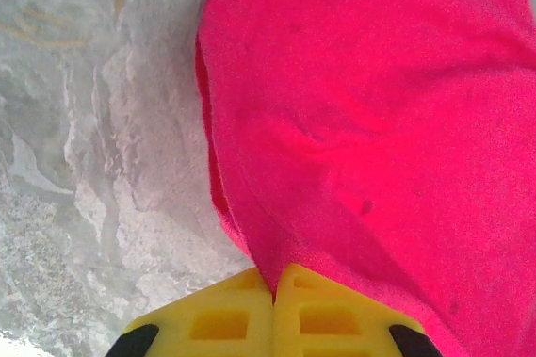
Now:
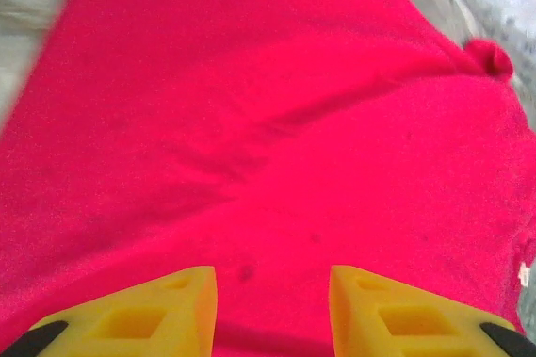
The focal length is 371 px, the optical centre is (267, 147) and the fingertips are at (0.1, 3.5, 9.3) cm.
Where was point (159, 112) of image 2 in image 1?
[327, 31]
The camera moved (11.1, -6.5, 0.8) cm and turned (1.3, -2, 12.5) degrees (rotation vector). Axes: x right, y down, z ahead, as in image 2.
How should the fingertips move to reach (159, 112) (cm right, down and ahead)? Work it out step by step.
In image 1: (327, 31)
Lens distortion: small
Without the rotation = (327, 31) rotated by (-1.3, 2, -12.5) degrees = (314, 28)
Disparity in x = 314 − 159 = 155 px
Pixels from centre = 314 − 267 = 47 px
Depth = (focal length × move right − pixels from centre × move ahead) / disparity = (371 × 11.1 − 47 × 0.8) / 155 = (4118.1 − 37.6) / 155 = 4080.5 / 155 = 26.3 cm
Right of the camera = (x − centre x) × depth / focal length = (159 − 267) × 26.3 / 371 = -7.7 cm
Down from the camera = (y − centre y) × depth / focal length = (112 − 147) × 26.3 / 371 = -2.5 cm
From the fingertips = (right, down, depth) − fingertips = (-7.7, -2.5, 26.3) − (0.1, 3.5, 9.3) = (-7.8, -6.0, 17.0) cm
Between the fingers? no
